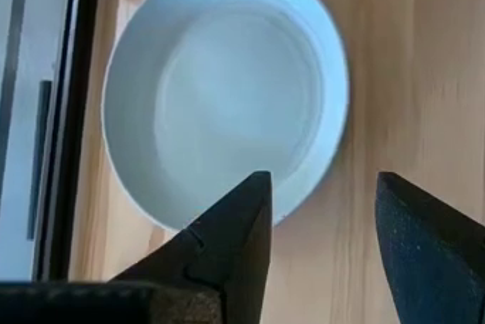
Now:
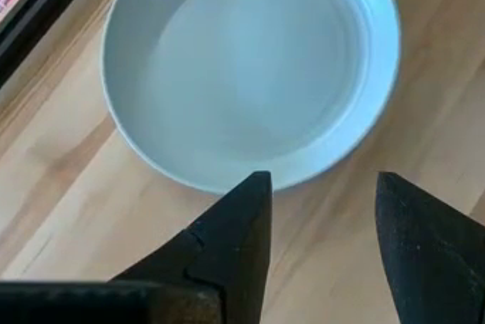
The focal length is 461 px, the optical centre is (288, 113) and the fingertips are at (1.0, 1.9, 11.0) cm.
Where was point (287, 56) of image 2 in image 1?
[257, 83]
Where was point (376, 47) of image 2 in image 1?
[317, 31]
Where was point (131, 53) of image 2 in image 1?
[137, 153]
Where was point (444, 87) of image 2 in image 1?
[397, 22]
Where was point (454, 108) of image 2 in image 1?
[415, 33]
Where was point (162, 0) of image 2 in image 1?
[141, 95]
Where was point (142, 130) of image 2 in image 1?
[177, 213]
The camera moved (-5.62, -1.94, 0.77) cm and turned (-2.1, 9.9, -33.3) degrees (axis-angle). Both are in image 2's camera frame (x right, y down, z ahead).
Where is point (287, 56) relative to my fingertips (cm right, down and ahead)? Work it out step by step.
In image 1: (257, 83)
Lens distortion: small
Without the rotation = (257, 83) rotated by (2.1, -9.9, 33.3) degrees = (207, 31)
Parallax in x = 207 - 287 = -80 px
Pixels from centre = 207 - 288 = -81 px
Depth = (focal length * move right - pixels from centre * move ahead) / parallax = (461 * (-5.62) - (-81) * 0.77) / (-80) = (-2590.82 - (-62.37)) / (-80) = -2528.45 / (-80) = 31.6 cm
Right of the camera = (x - centre x) * depth / focal length = (287 - 288) * 31.6 / 461 = -0.1 cm
Down from the camera = (y - centre y) * depth / focal length = (56 - 113) * 31.6 / 461 = -3.9 cm
From the fingertips = (right, down, depth) - fingertips = (-0.1, -3.9, 31.6) - (1.0, 1.9, 11.0) = (-1.1, -5.8, 20.6) cm
Would the fingertips close on that exact spot? no
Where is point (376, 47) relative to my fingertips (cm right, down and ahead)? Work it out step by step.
In image 1: (317, 31)
Lens distortion: small
Without the rotation = (317, 31) rotated by (2.1, -9.9, 33.3) degrees = (287, 22)
Parallax in x = 287 - 376 = -89 px
Pixels from centre = 287 - 288 = -1 px
Depth = (focal length * move right - pixels from centre * move ahead) / parallax = (461 * (-5.62) - (-1) * 0.77) / (-89) = (-2590.82 - (-0.77)) / (-89) = -2590.05 / (-89) = 29.1 cm
Right of the camera = (x - centre x) * depth / focal length = (376 - 288) * 29.1 / 461 = 5.6 cm
Down from the camera = (y - centre y) * depth / focal length = (47 - 113) * 29.1 / 461 = -4.2 cm
From the fingertips = (right, down, depth) - fingertips = (5.6, -4.2, 29.1) - (1.0, 1.9, 11.0) = (4.6, -6.1, 18.1) cm
Would the fingertips close on that exact spot? no
